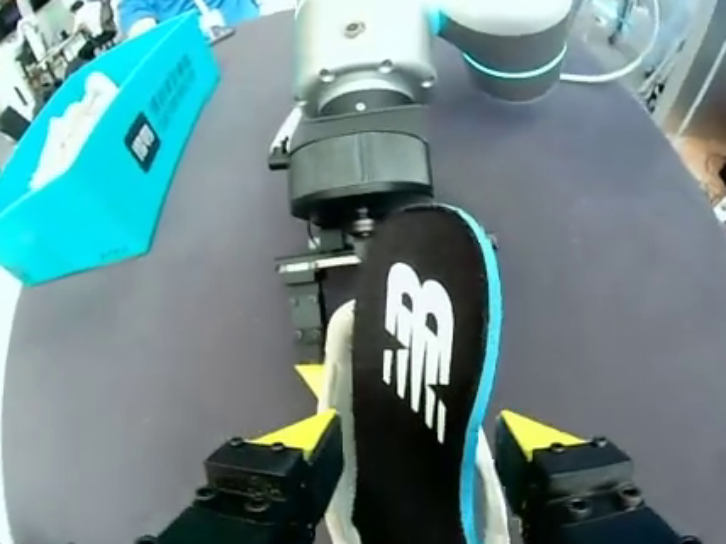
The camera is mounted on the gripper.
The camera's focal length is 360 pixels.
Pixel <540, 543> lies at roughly 5.8 centimetres from the camera.
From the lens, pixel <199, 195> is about 37.0 centimetres away.
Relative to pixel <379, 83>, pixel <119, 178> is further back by 10.8 centimetres.
